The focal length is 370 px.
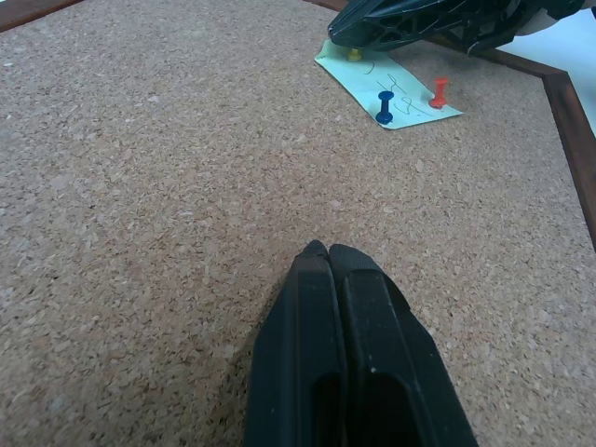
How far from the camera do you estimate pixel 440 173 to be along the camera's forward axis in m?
0.147

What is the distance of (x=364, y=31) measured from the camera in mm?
186

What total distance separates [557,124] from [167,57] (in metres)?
0.204

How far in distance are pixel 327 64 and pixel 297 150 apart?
0.076 metres

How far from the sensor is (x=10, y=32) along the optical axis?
157 millimetres

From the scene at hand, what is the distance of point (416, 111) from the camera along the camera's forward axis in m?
0.176

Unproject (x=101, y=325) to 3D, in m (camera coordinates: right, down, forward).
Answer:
(-0.046, 0.023, 0.085)

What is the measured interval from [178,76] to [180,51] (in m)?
0.023

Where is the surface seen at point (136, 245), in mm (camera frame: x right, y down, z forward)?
(-45, 5, 101)

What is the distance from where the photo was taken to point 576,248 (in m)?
0.134

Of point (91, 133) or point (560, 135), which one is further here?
point (560, 135)

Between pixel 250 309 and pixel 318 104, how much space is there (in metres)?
0.105

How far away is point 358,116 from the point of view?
0.537ft

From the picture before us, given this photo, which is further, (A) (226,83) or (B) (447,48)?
(B) (447,48)

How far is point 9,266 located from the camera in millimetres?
90

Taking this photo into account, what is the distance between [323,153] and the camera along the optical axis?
0.465ft

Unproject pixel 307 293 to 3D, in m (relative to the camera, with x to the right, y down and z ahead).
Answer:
(0.002, 0.014, 0.075)

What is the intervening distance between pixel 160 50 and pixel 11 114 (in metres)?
0.071

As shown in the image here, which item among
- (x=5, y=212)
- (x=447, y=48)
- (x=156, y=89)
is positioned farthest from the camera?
(x=447, y=48)

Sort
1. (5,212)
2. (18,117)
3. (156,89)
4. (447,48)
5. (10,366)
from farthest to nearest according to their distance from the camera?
(447,48)
(156,89)
(18,117)
(5,212)
(10,366)

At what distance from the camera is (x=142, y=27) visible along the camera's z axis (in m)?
0.181

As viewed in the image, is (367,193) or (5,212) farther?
(367,193)

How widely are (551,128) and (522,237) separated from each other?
0.097 metres
